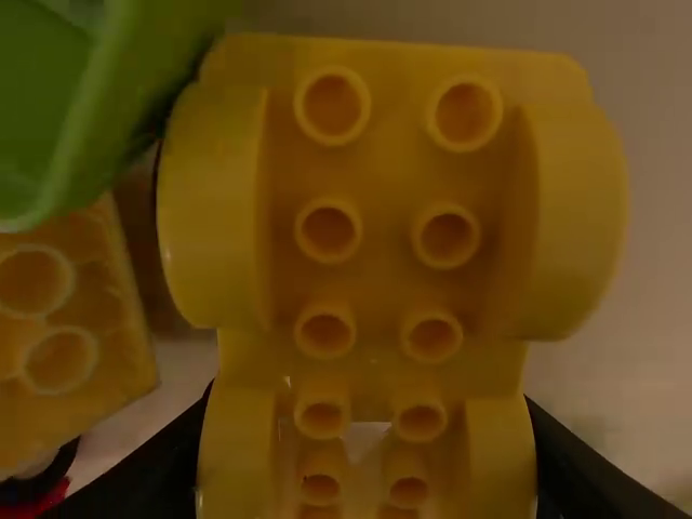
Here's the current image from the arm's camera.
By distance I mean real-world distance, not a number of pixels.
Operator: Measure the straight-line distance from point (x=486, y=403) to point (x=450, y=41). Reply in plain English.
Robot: The straight-line distance between point (x=486, y=403) and point (x=450, y=41) is 66 millimetres.
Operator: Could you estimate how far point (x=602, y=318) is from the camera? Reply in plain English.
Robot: The distance from the camera to point (x=602, y=318) comes out to 98 millimetres.
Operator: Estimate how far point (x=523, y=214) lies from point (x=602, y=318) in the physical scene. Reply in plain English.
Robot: Going straight from point (x=602, y=318) to point (x=523, y=214) covers 58 millimetres.
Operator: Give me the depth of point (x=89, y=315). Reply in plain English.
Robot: The distance from the camera to point (x=89, y=315) is 75 millimetres.
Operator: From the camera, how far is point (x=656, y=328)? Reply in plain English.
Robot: Point (x=656, y=328) has a depth from the camera of 98 millimetres.
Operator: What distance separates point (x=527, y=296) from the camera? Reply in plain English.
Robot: Relative to the camera, point (x=527, y=296) sits at a depth of 57 millimetres.
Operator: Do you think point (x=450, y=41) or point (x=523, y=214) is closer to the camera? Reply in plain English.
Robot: From the camera's viewpoint, the closer of point (x=450, y=41) and point (x=523, y=214) is point (x=523, y=214).
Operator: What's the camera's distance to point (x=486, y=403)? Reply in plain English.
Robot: Point (x=486, y=403) is at a depth of 73 millimetres.
